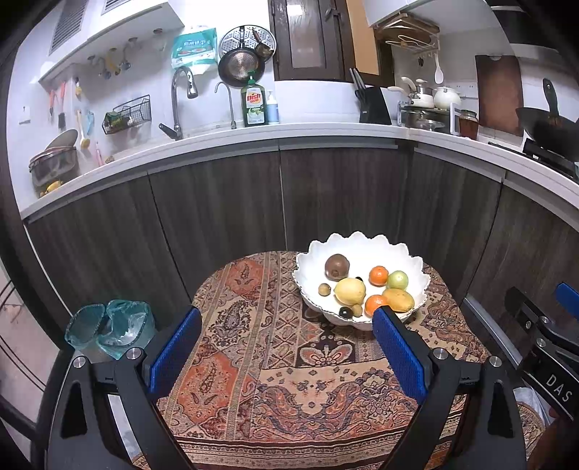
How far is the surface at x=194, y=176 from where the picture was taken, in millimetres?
579

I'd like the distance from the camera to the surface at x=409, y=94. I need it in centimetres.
88.2

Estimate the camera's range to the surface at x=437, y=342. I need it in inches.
12.2

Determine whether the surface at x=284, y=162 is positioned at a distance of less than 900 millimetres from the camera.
Yes

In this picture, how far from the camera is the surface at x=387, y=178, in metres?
0.672

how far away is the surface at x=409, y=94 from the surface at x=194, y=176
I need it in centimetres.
118.7

